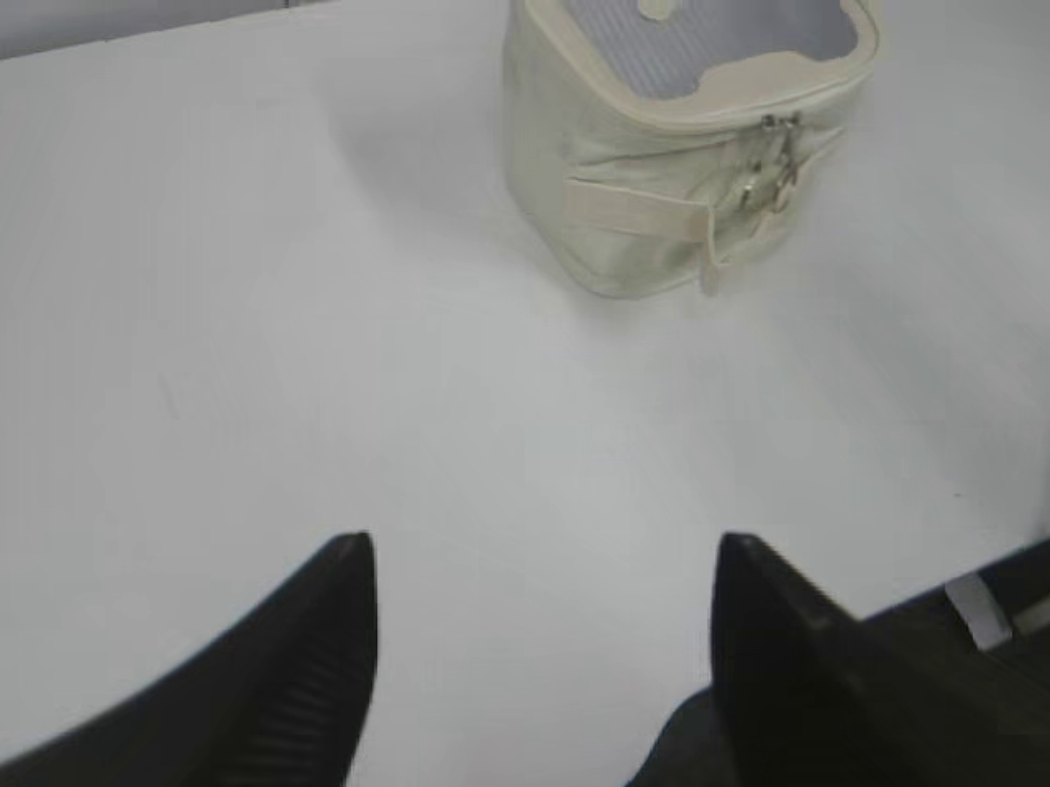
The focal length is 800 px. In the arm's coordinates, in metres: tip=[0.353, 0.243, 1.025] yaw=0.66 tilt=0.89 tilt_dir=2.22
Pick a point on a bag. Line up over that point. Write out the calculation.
Bag: pixel (625, 212)
Where the gripper would land: (525, 759)
Offset right in the picture: about 0.052 m
Offset up in the picture: about 0.257 m
Picture right, in the arm's axes = (cos(yaw), sin(yaw)) = (cos(0.66), sin(0.66)) = (0.790, 0.613)
Picture up, in the arm's axes = (-sin(yaw), cos(yaw)) = (-0.613, 0.790)
Move = offset right * picture right + offset up * picture up = 0.052 * (0.790, 0.613) + 0.257 * (-0.613, 0.790) = (-0.116, 0.235) m
Goal = tip + move = (0.353, 0.243) + (-0.116, 0.235) = (0.237, 0.478) m
Distance to move = sqrt((-0.116)^2 + 0.235^2) = 0.262 m
Lined up already (within 0.02 m)? 0.262 >= 0.02, so no
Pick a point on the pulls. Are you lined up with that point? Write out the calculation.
Pulls: pixel (788, 145)
Where the gripper would land: (525, 759)
Offset right in the picture: about 0.132 m
Offset up in the picture: about 0.278 m
Picture right, in the arm's axes = (cos(yaw), sin(yaw)) = (cos(0.66), sin(0.66)) = (0.790, 0.613)
Picture up, in the arm's axes = (-sin(yaw), cos(yaw)) = (-0.613, 0.790)
Move = offset right * picture right + offset up * picture up = 0.132 * (0.790, 0.613) + 0.278 * (-0.613, 0.790) = (-0.066, 0.301) m
Goal = tip + move = (0.353, 0.243) + (-0.066, 0.301) = (0.287, 0.544) m
Distance to move = sqrt((-0.066)^2 + 0.301^2) = 0.308 m
Lined up (within 0.02 m)? 0.308 >= 0.02, so no
